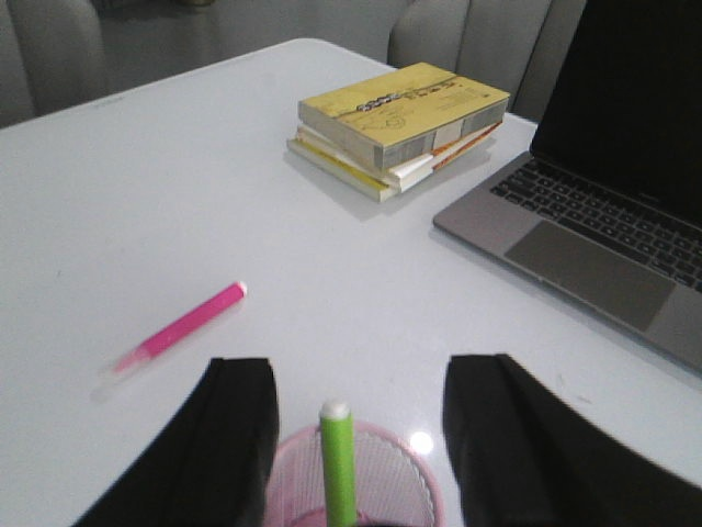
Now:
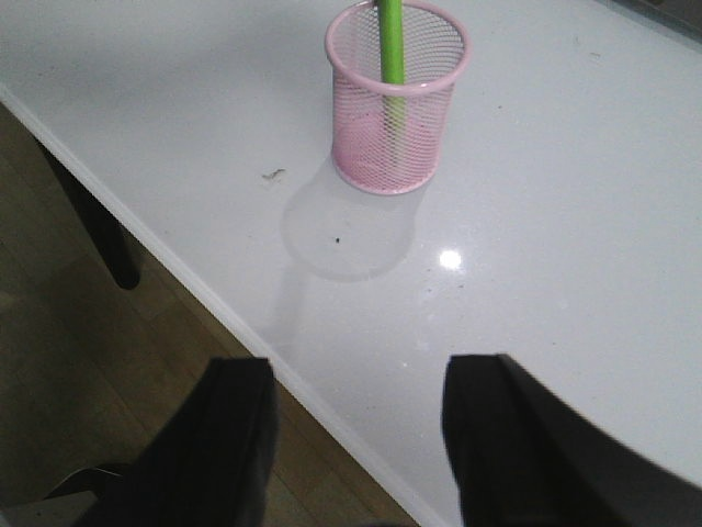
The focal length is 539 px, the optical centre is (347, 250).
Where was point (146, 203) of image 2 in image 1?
out of view
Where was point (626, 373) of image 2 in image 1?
out of view
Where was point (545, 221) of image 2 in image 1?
out of view
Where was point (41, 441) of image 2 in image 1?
out of view
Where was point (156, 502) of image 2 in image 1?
on the gripper
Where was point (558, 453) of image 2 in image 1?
on the gripper
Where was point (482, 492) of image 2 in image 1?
on the gripper
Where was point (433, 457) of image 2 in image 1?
out of view
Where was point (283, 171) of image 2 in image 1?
out of view
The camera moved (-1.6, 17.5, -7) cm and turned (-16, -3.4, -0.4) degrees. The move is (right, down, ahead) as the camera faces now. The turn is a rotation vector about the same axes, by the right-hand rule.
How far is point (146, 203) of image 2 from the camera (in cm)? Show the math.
In image 1: out of view, so can't triangulate
Estimated depth ≈ 38.4 cm
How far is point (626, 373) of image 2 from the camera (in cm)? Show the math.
In image 1: out of view, so can't triangulate
Estimated depth ≈ 32.4 cm
